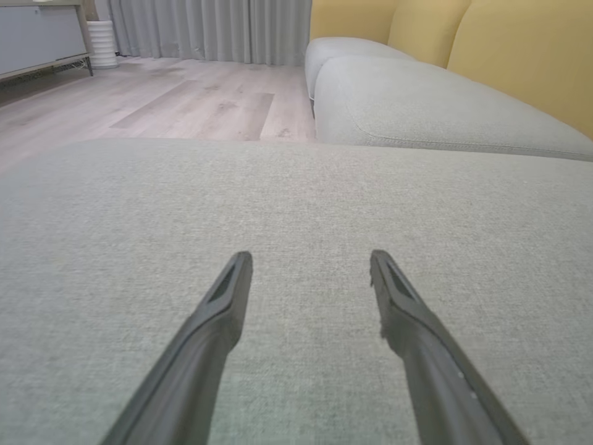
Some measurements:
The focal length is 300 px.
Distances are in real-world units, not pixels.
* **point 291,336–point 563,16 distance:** 1.125 meters
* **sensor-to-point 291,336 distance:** 0.152 meters
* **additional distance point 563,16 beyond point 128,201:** 0.515 meters
